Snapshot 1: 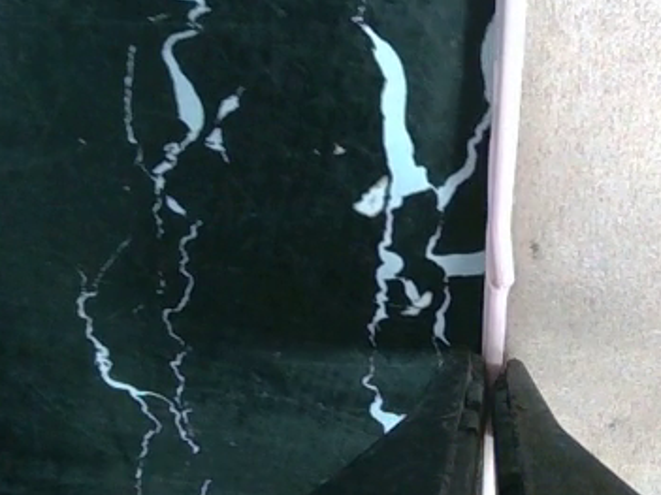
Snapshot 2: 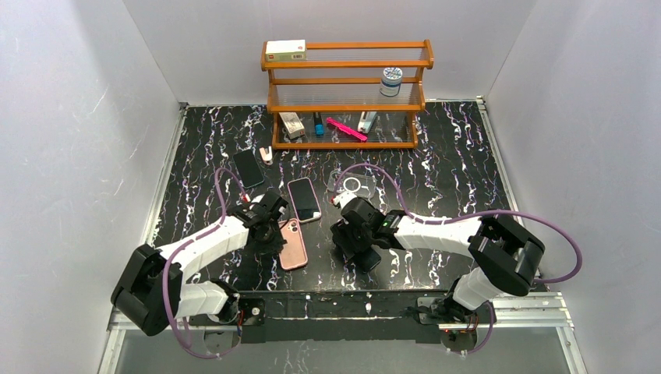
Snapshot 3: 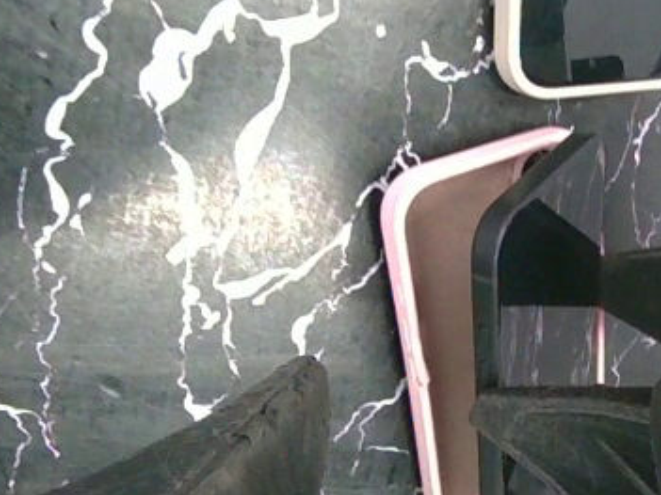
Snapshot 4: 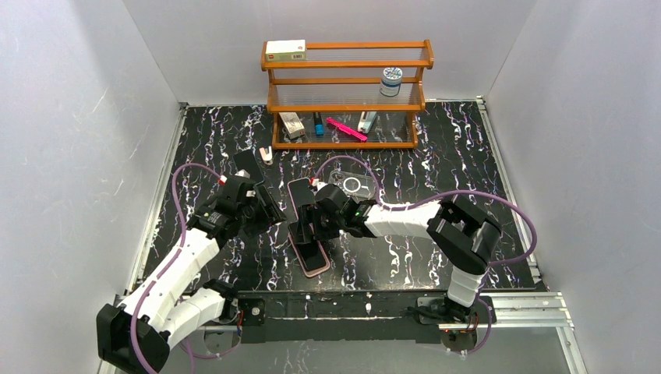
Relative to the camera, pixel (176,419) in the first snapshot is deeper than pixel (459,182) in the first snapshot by 0.031m.
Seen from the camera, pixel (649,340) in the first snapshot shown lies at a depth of 0.150m.
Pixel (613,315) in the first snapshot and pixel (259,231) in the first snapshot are 0.067m apart.
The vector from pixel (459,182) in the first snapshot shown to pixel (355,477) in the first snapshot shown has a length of 0.061m.
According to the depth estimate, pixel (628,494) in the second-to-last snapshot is 0.197m from the camera.
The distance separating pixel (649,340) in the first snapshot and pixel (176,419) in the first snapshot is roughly 0.094m.
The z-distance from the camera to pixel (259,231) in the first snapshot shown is 0.142m.
